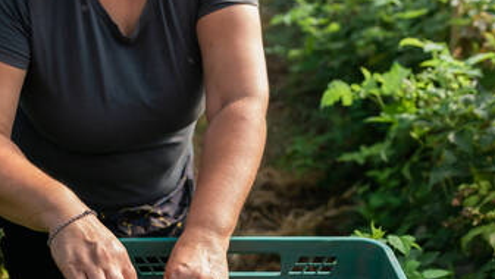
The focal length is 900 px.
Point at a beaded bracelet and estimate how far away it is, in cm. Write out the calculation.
Position in the image: (68, 223)
Edges: (47, 240), (93, 210)
Apparent size = √((93 - 47)² + (240 - 210)²) = 55 px
Actual size ≈ 6.7 cm
Distance = focal length × actual size / apparent size = 900 × 6.7 / 55 = 109.6 cm
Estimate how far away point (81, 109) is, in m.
1.278
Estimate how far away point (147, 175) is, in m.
1.415
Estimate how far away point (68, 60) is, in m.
1.255
